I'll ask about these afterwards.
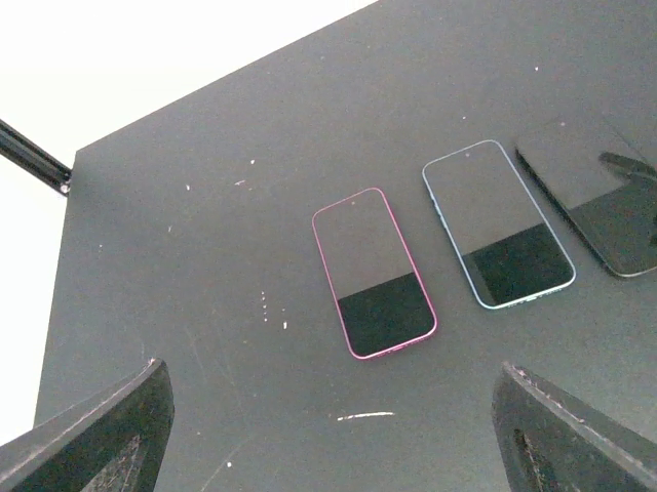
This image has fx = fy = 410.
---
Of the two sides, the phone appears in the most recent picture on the right.
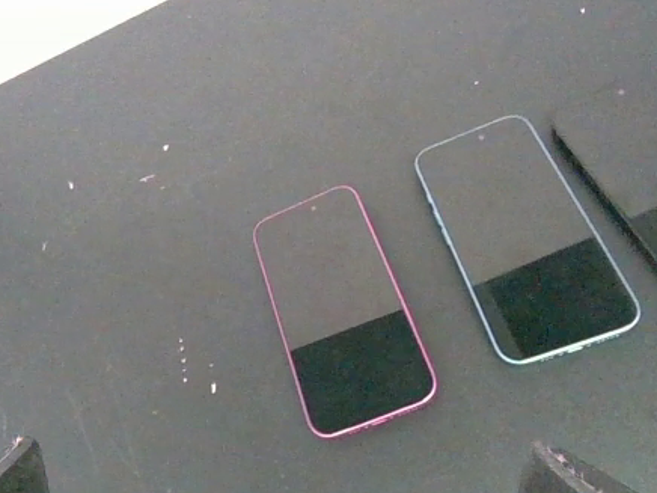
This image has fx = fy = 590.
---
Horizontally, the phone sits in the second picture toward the right.
